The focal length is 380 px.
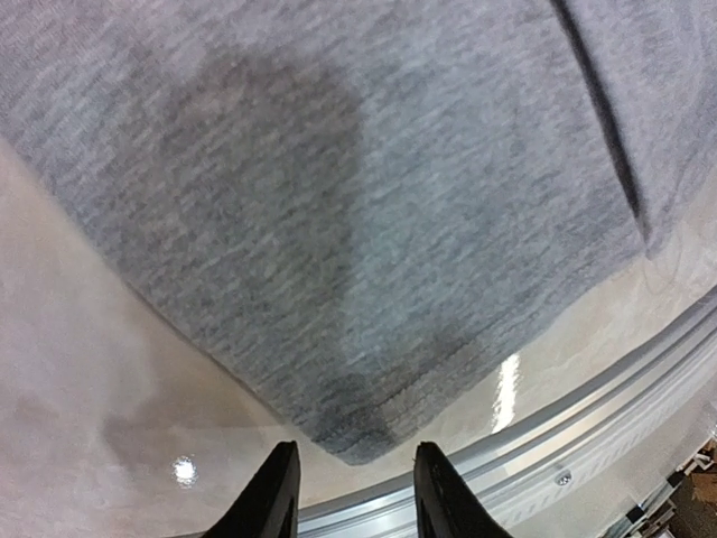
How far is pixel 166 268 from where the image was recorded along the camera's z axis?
0.247 feet

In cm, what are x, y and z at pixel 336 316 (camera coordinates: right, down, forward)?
(-0.5, 1.3, 9.2)

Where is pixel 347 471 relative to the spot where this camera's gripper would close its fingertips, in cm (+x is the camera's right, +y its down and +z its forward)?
(-0.3, 2.1, 3.0)

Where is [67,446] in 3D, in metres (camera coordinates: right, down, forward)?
(-0.091, 0.058, 0.087)

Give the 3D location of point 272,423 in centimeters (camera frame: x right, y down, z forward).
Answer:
(-2.4, 4.6, 10.2)

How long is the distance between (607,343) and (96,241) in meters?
0.18

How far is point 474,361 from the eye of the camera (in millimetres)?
114

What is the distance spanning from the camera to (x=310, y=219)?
3.15 inches

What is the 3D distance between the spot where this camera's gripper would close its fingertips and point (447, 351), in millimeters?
41

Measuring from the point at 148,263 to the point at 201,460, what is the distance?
0.07 meters

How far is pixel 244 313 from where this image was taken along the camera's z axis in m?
0.09

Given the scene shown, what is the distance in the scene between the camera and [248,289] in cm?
8.3

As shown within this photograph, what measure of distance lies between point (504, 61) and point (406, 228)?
4.7cm

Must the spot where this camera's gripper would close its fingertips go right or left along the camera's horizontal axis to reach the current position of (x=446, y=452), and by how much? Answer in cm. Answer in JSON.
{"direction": "right", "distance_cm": 3.5}

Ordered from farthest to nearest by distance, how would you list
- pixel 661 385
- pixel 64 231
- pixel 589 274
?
1. pixel 661 385
2. pixel 589 274
3. pixel 64 231

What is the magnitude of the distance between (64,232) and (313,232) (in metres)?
0.06

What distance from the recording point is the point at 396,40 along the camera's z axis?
0.223 ft

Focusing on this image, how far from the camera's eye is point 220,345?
8.7cm

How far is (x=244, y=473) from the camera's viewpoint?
0.11 meters

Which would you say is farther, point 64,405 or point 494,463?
point 494,463

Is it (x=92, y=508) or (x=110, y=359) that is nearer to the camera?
(x=110, y=359)

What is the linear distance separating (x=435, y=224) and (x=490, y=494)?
16.1 cm

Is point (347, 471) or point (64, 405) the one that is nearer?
point (64, 405)

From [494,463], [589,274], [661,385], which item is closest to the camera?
[589,274]

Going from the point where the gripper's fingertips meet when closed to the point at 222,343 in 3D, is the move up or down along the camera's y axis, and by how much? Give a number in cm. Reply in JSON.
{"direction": "up", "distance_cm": 3.3}

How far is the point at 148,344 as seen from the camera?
0.267 ft
